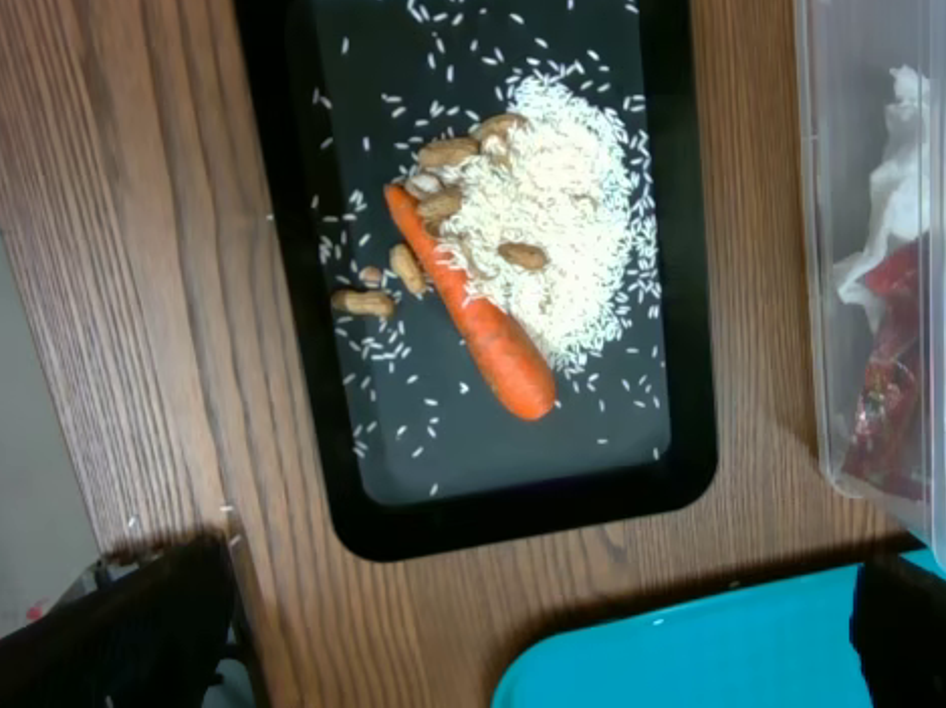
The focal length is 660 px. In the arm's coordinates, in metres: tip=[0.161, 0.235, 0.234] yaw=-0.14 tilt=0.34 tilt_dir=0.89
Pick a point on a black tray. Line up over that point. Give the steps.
Black tray: pixel (612, 462)
Spot straight below the gripper: (456, 337)
Offset right in the image ≈ 0.084 m
Offset up in the image ≈ -0.070 m
Image right, in the arm's axes = (cos(yaw), sin(yaw)) = (cos(-0.14), sin(-0.14)) = (0.990, -0.140)
Image up, in the arm's axes = (-sin(yaw), cos(yaw)) = (0.140, 0.990)
Move = offset right × image right + offset up × image up = 0.084 × (0.990, -0.140) + (-0.070) × (0.140, 0.990) = (0.073, -0.081) m
New position = tip + move = (0.161, 0.235) + (0.073, -0.081) = (0.234, 0.154) m
Length of the move = √(0.073² + (-0.081)²) = 0.109 m
Lined up to begin with (within 0.02 m)? 0.109 ≥ 0.02, so no
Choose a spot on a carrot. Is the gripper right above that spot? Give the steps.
Carrot: pixel (509, 358)
Spot straight below the gripper: (456, 337)
Offset right in the image ≈ 0.024 m
Offset up in the image ≈ -0.007 m
Image right, in the arm's axes = (cos(yaw), sin(yaw)) = (cos(-0.14), sin(-0.14)) = (0.990, -0.140)
Image up, in the arm's axes = (-sin(yaw), cos(yaw)) = (0.140, 0.990)
Move = offset right × image right + offset up × image up = 0.024 × (0.990, -0.140) + (-0.007) × (0.140, 0.990) = (0.023, -0.010) m
New position = tip + move = (0.161, 0.235) + (0.023, -0.010) = (0.184, 0.225) m
Length of the move = √(0.023² + (-0.010)²) = 0.025 m
Lined up (within 0.02 m)? 0.025 ≥ 0.02, so no
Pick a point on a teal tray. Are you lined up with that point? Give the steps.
Teal tray: pixel (747, 648)
Spot straight below the gripper: (456, 337)
Offset right in the image ≈ 0.172 m
Offset up in the image ≈ -0.192 m
Image right, in the arm's axes = (cos(yaw), sin(yaw)) = (cos(-0.14), sin(-0.14)) = (0.990, -0.140)
Image up, in the arm's axes = (-sin(yaw), cos(yaw)) = (0.140, 0.990)
Move = offset right × image right + offset up × image up = 0.172 × (0.990, -0.140) + (-0.192) × (0.140, 0.990) = (0.143, -0.214) m
New position = tip + move = (0.161, 0.235) + (0.143, -0.214) = (0.304, 0.021) m
Length of the move = √(0.143² + (-0.214)²) = 0.257 m
Lined up (within 0.02 m)? 0.257 ≥ 0.02, so no
